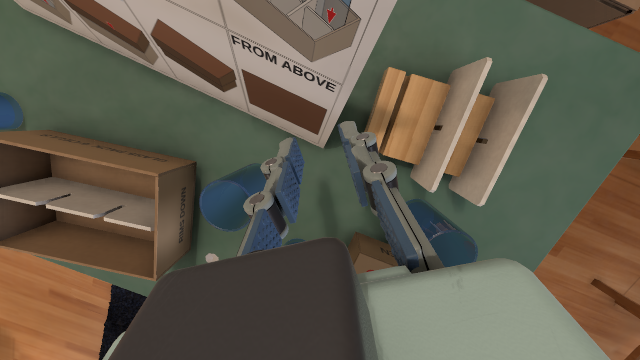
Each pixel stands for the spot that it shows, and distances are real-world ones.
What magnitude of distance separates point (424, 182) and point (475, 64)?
0.426ft

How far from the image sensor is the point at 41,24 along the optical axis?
307mm

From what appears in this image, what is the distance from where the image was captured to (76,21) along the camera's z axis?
27.2 centimetres

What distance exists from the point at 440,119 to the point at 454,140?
5.2cm

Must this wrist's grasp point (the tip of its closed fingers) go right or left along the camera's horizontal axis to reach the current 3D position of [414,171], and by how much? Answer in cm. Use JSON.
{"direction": "right", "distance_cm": 12.5}

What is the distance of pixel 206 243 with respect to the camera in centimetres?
37.8

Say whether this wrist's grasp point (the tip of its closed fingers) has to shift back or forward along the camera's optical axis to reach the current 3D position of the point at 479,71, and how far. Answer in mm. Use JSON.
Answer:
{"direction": "forward", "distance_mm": 55}

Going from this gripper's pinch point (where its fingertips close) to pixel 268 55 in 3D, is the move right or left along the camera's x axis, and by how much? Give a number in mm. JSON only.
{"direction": "left", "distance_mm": 43}

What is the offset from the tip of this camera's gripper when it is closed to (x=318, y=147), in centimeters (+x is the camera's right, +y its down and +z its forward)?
(-0.3, -2.8, 15.6)

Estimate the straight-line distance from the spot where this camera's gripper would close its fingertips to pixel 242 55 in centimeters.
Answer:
12.0

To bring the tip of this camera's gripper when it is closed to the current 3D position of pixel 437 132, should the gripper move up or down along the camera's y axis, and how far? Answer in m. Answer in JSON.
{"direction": "up", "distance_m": 0.039}

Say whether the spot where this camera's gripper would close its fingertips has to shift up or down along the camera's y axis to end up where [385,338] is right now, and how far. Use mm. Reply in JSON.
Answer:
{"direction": "down", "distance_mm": 44}

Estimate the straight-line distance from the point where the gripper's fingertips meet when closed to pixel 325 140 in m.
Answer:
0.129

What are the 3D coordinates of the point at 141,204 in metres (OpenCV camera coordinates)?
(-0.255, 0.035, 0.335)

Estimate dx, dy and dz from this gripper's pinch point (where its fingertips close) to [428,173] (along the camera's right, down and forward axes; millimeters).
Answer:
(124, 10, 98)

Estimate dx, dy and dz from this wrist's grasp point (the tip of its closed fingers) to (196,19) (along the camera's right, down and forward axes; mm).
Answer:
(-99, -111, 16)

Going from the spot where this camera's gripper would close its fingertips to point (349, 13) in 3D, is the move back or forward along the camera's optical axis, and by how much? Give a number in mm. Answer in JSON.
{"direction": "back", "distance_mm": 39}

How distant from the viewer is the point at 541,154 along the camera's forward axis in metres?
0.313

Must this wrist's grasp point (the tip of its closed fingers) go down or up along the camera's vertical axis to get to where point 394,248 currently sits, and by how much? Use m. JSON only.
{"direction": "down", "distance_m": 0.044}

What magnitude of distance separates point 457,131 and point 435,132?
0.155ft
